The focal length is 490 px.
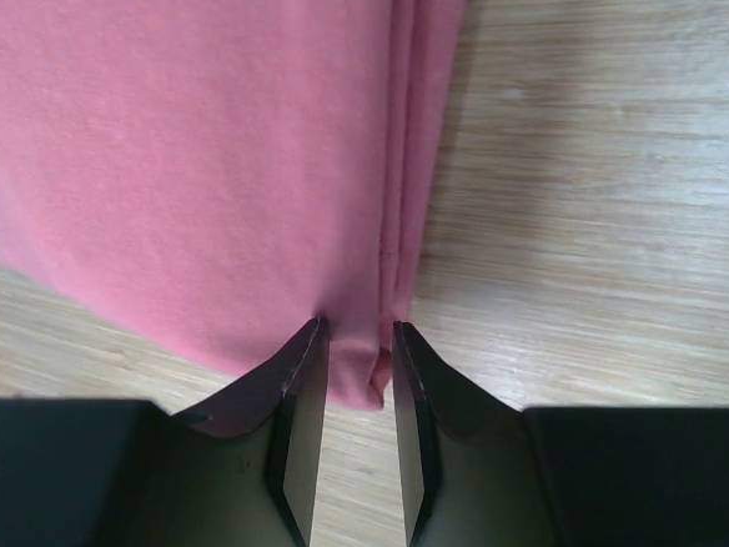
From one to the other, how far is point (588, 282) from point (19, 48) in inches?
6.97

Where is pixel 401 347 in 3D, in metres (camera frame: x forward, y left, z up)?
(0.118, -0.009, -0.018)

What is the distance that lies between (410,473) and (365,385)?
7.0 centimetres

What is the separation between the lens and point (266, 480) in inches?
2.61

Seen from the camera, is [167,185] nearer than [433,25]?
No

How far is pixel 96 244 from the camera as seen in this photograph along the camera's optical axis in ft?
0.55

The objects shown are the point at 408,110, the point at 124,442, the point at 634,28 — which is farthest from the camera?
the point at 408,110

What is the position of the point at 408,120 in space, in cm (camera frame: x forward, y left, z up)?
(12.2, -1.1, 3.8)

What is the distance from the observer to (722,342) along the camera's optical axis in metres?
0.13

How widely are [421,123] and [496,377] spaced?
0.09 metres

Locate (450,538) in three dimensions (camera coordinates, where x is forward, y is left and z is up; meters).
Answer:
(0.066, -0.012, -0.036)

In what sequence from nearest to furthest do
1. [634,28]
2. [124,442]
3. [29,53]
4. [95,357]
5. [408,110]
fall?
1. [124,442]
2. [634,28]
3. [408,110]
4. [29,53]
5. [95,357]

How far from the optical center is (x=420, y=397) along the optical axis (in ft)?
0.28

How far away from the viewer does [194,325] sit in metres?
0.17

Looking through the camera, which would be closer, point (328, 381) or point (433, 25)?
point (433, 25)

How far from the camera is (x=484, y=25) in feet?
0.36

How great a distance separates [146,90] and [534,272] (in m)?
0.12

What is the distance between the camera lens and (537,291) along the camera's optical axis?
0.14 metres

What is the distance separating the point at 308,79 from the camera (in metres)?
0.12

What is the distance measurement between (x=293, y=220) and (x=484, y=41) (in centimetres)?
6.7

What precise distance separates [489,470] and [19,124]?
0.18 metres

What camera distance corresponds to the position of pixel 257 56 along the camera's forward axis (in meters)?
0.12

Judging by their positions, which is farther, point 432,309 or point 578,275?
point 432,309
